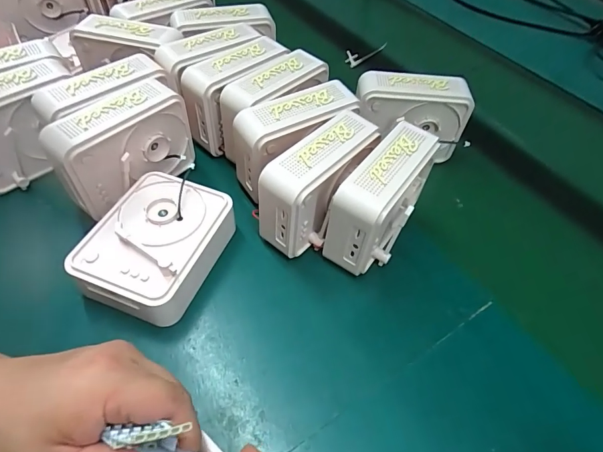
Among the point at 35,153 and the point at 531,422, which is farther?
the point at 35,153

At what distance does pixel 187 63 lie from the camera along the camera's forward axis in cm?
41.0

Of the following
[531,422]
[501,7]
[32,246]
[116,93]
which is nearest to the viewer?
[531,422]

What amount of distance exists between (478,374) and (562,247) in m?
0.21

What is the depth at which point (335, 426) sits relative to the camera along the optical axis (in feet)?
0.95

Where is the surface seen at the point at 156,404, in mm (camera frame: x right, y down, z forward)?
(-75, 92, 202)

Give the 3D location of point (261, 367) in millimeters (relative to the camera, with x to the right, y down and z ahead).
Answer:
(-32, 113, 314)

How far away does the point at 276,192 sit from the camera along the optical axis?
30.8 cm

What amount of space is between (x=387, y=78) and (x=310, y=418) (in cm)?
34.9

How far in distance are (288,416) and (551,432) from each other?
199 mm

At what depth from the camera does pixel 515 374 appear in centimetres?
32.3

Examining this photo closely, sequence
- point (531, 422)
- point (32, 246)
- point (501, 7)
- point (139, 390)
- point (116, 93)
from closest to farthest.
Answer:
point (139, 390), point (531, 422), point (116, 93), point (32, 246), point (501, 7)

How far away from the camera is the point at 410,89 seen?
1.380 ft

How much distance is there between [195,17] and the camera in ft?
1.52

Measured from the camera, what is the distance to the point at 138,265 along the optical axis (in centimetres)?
31.5

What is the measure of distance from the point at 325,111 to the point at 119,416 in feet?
0.95

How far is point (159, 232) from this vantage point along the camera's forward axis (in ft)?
1.11

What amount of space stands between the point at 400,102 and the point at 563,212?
0.23 m

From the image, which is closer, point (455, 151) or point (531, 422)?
point (531, 422)

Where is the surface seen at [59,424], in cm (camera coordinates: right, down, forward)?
(-11.4, 9.4, 18.5)

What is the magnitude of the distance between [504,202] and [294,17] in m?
0.65

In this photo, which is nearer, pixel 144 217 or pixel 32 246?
pixel 144 217

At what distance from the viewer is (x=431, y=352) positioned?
32.7 centimetres
